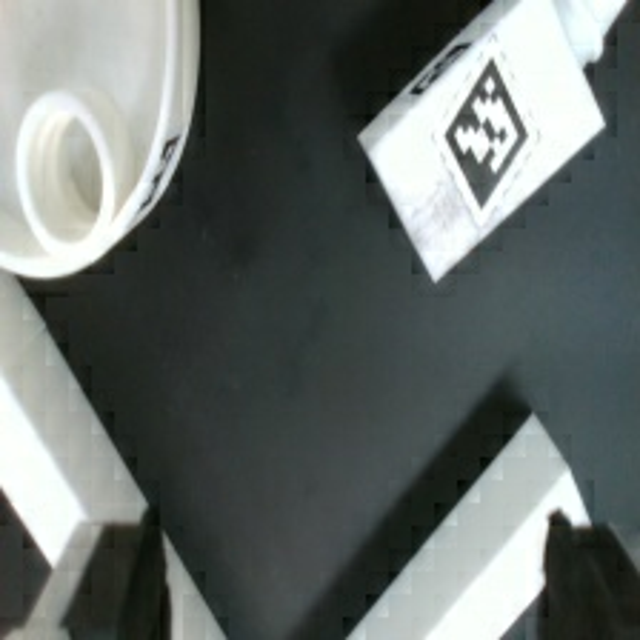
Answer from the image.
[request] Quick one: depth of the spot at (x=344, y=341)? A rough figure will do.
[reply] approximately 8in
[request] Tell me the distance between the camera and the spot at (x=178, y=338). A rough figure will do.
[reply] approximately 8in
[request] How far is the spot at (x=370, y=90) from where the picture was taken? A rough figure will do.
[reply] approximately 7in
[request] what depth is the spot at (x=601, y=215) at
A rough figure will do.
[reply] approximately 8in
